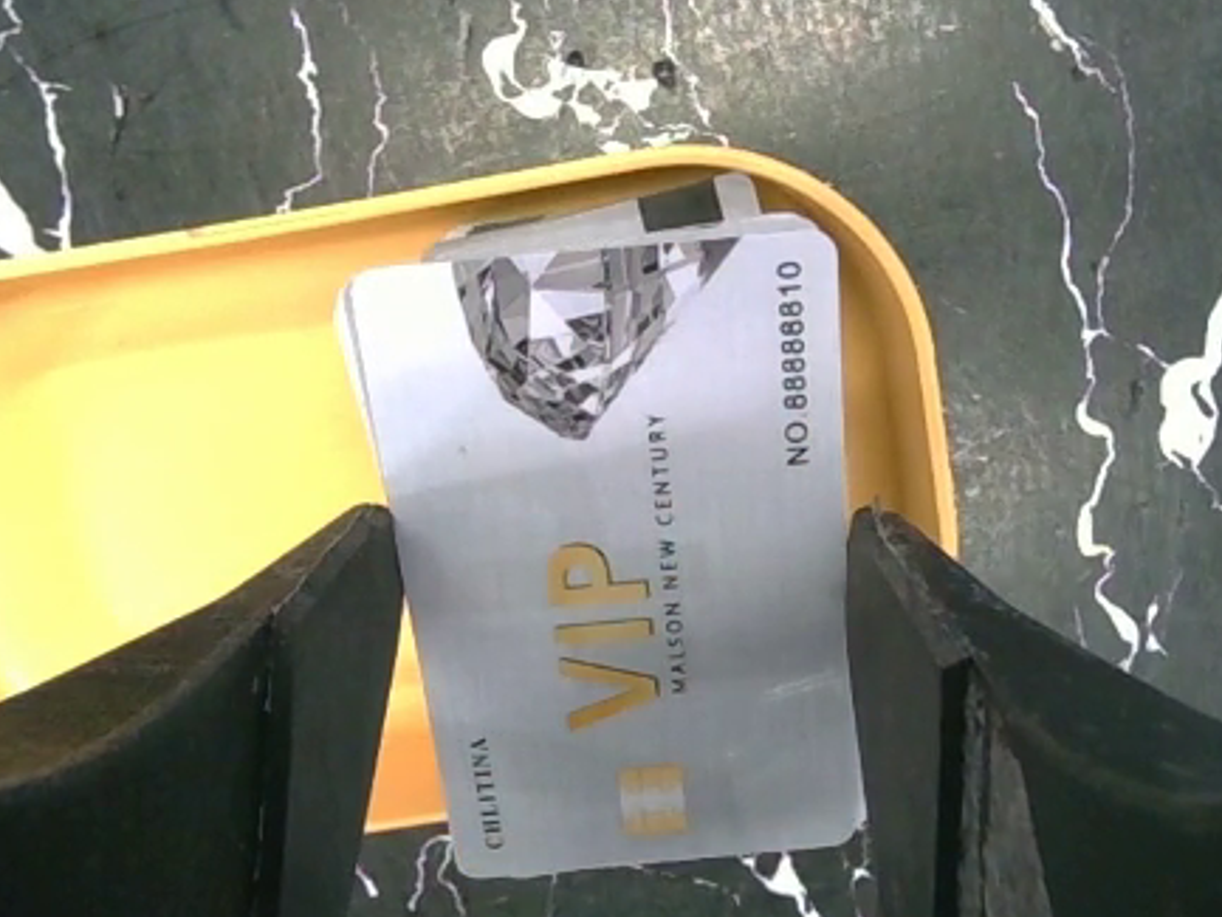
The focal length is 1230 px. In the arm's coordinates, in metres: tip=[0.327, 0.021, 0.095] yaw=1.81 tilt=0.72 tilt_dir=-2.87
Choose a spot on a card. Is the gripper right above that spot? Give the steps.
Card: pixel (605, 379)
Going straight down, the gripper lands at: (620, 535)
Gap right in the image ≈ -0.001 m
Gap up in the image ≈ 0.020 m
Image right, in the arm's axes = (cos(yaw), sin(yaw)) = (cos(1.81), sin(1.81)) = (-0.237, 0.972)
Image up, in the arm's axes = (-sin(yaw), cos(yaw)) = (-0.972, -0.237)
Move = gap right * image right + gap up * image up = -0.001 * (-0.237, 0.972) + 0.020 * (-0.972, -0.237) = (-0.019, -0.006) m
Target = tip + move = (0.327, 0.021) + (-0.019, -0.006) = (0.308, 0.015) m
Length of the move = sqrt((-0.019)^2 + (-0.006)^2) = 0.01992 m
Lined up (within 0.02 m)? 0.01992 < 0.02, so yes
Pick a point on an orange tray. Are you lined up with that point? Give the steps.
Orange tray: pixel (46, 433)
Going straight down, the gripper lands at: (620, 535)
Gap right in the image ≈ -0.114 m
Gap up in the image ≈ -0.001 m
Image right, in the arm's axes = (cos(yaw), sin(yaw)) = (cos(1.81), sin(1.81)) = (-0.237, 0.972)
Image up, in the arm's axes = (-sin(yaw), cos(yaw)) = (-0.972, -0.237)
Move = gap right * image right + gap up * image up = -0.114 * (-0.237, 0.972) + (-0.001) * (-0.972, -0.237) = (0.028, -0.111) m
Target = tip + move = (0.327, 0.021) + (0.028, -0.111) = (0.355, -0.090) m
Length of the move = sqrt(0.028^2 + (-0.111)^2) = 0.114 m
Lined up (within 0.02 m)? 0.114 >= 0.02, so no
